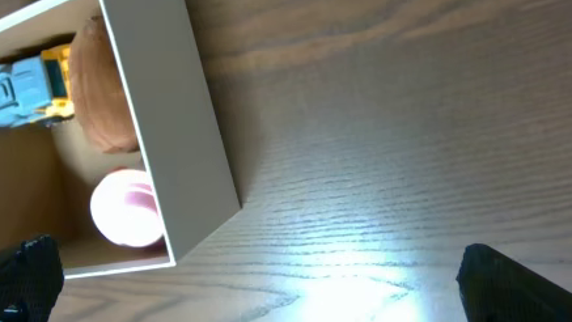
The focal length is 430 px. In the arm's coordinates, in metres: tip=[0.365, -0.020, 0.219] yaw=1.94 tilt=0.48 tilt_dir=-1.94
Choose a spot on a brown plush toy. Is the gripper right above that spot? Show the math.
Brown plush toy: pixel (101, 110)
Going straight down, the gripper lands at: (371, 131)
Offset right in the image ≈ -0.172 m
Offset up in the image ≈ 0.015 m
Image right, in the arm's axes = (cos(yaw), sin(yaw)) = (cos(1.94), sin(1.94)) = (-0.361, 0.933)
Image up, in the arm's axes = (-sin(yaw), cos(yaw)) = (-0.933, -0.361)
Move = offset right * image right + offset up * image up = -0.172 * (-0.361, 0.933) + 0.015 * (-0.933, -0.361) = (0.048, -0.166) m
New position = tip + move = (0.365, -0.020) + (0.048, -0.166) = (0.413, -0.186) m
Distance to move = sqrt(0.048^2 + (-0.166)^2) = 0.173 m
Lined up (within 0.02 m)? 0.173 >= 0.02, so no
